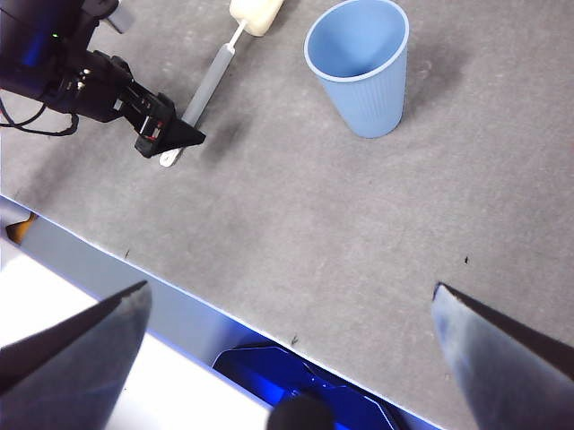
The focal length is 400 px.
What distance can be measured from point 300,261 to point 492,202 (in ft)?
0.582

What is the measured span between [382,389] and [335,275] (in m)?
0.101

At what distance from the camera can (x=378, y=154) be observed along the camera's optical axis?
0.402m

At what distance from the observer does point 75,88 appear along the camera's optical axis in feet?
1.165

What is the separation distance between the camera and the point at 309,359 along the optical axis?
35.1cm

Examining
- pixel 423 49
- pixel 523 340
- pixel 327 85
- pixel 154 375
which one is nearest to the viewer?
pixel 523 340

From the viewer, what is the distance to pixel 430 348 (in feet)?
1.062

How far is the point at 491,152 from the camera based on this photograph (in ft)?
1.204

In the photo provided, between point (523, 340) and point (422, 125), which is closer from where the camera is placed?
point (523, 340)

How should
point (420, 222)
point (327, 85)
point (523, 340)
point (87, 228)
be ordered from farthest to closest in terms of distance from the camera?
point (87, 228), point (420, 222), point (327, 85), point (523, 340)

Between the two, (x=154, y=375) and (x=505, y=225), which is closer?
(x=505, y=225)

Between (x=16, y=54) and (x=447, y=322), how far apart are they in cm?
36.4

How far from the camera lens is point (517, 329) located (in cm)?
8.3

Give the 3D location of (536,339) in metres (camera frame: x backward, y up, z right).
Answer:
(-0.079, -0.024, 0.047)

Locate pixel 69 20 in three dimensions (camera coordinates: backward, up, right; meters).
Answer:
(-0.331, 0.159, -0.183)

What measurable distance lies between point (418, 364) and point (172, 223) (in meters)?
0.286

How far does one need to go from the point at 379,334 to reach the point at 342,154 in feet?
0.593

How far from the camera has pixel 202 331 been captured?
1.262 m

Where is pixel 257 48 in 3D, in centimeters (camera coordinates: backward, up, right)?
(-50.9, 20.7, -4.6)

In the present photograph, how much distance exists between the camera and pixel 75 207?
50.2cm

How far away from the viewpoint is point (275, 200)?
0.418 meters

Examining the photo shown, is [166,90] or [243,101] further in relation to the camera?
[166,90]

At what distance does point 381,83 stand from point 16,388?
0.307m
